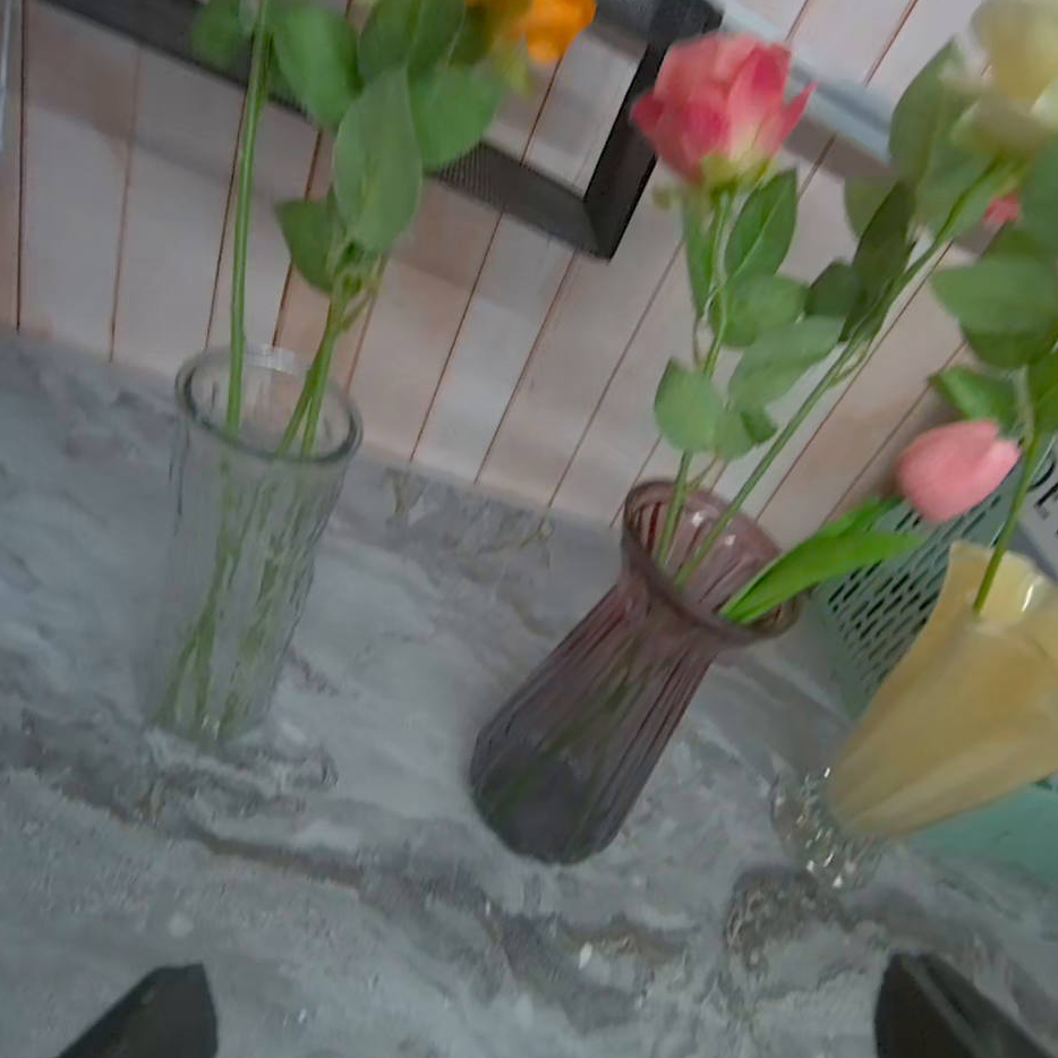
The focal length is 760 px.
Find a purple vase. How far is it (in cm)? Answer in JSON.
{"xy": [568, 749], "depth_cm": 41.0}
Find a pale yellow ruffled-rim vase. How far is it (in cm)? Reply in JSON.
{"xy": [975, 721], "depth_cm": 43.5}
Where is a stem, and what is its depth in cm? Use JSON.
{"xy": [258, 54], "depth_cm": 29.6}
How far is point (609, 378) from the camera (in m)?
0.68
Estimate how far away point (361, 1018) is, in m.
0.36
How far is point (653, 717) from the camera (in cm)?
39.4
